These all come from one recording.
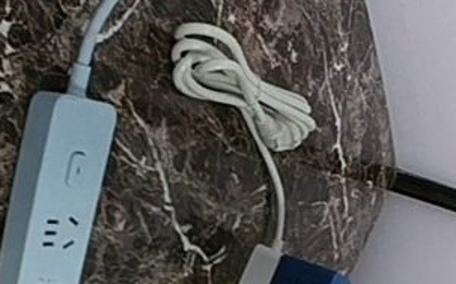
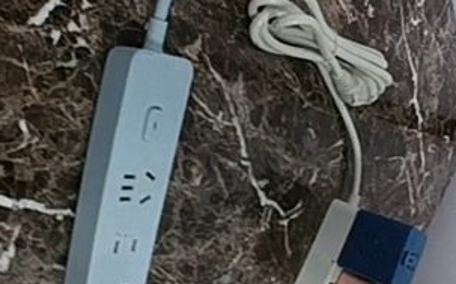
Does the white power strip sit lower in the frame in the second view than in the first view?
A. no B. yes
A
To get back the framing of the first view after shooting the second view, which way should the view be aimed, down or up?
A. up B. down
A
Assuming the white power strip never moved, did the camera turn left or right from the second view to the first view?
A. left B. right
B
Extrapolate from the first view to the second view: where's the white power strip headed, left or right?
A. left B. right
B
